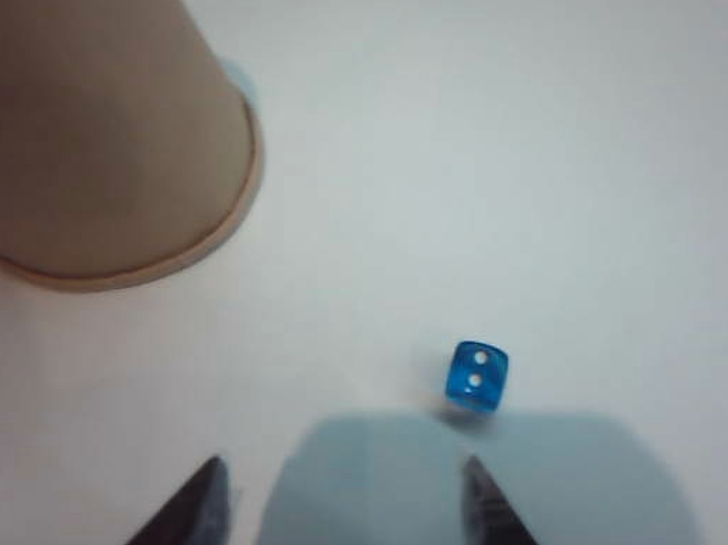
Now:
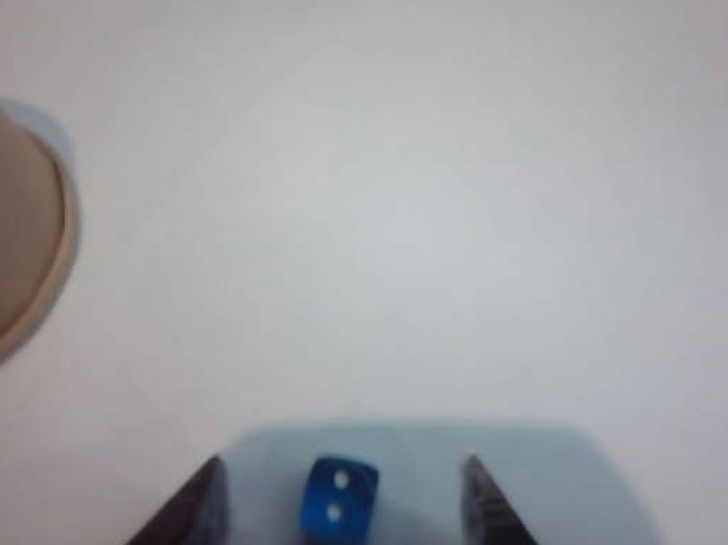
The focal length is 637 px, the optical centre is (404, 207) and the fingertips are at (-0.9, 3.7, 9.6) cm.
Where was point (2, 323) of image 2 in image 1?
[209, 226]
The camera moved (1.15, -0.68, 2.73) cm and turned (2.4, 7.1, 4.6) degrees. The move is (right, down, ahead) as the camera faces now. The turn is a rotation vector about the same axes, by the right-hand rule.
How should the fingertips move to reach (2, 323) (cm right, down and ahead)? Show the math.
Same point in image 1: (209, 226)
Lens distortion: small
Corrected for the turn = (209, 226) rotated by (-2.4, -7.1, -4.6) degrees = (122, 274)
Parallax in x = 122 - 2 = 120 px
Pixels from centre = 122 - 404 = -282 px
Depth = (focal length · move right - pixels from centre · move ahead) / parallax = (637 · 1.15 - (-282) · 2.73) / 120 = (732.55 - (-769.86)) / 120 = 1502.41 / 120 = 12.5 cm
Right of the camera = (x - centre x) · depth / focal length = (2 - 404) · 12.5 / 637 = -7.9 cm
Down from the camera = (y - centre y) · depth / focal length = (323 - 207) · 12.5 / 637 = 2.3 cm
From the fingertips = (right, down, depth) - fingertips = (-7.9, 2.3, 12.5) - (-0.9, 3.7, 9.6) = (-7.0, -1.4, 2.9) cm
If I closed now, would that point be between the fingertips? no
